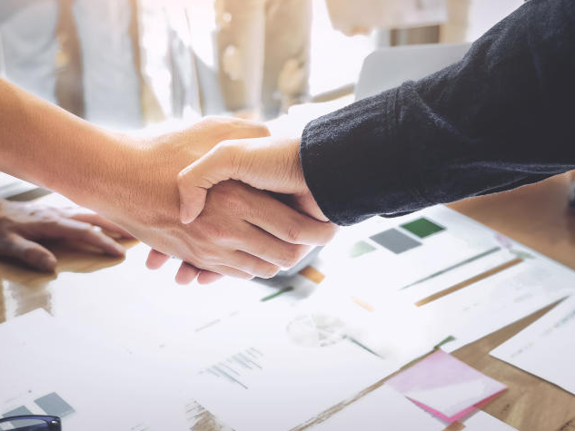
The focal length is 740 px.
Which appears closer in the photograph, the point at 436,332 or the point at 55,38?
the point at 436,332

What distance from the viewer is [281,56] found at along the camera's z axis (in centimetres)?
206

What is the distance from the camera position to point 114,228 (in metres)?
1.16

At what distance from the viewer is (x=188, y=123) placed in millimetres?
1088

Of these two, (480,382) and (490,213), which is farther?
(490,213)

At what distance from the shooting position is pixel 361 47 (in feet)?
7.19

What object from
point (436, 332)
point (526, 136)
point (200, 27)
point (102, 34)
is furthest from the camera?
point (102, 34)

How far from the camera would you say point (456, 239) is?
113 cm

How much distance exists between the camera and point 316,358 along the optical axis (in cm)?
87

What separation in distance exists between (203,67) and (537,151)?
147cm

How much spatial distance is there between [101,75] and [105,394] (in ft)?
5.90

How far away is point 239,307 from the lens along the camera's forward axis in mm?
973

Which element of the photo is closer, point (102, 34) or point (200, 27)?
point (200, 27)

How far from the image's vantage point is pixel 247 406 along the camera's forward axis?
2.61 ft

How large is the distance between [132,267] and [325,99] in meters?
1.02

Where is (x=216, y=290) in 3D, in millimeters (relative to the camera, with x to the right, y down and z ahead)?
(-96, 102, 1013)

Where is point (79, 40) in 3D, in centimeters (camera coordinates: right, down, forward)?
(-68, -57, 245)

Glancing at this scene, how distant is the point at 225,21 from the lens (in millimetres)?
2056

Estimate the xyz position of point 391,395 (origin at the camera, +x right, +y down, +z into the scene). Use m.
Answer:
(0.11, 0.20, 0.81)

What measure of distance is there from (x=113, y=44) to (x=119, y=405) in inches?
69.0

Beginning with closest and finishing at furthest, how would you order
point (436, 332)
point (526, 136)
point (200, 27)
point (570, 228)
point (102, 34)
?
1. point (526, 136)
2. point (436, 332)
3. point (570, 228)
4. point (200, 27)
5. point (102, 34)

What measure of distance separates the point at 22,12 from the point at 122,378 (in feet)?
6.28

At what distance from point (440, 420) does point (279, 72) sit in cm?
144
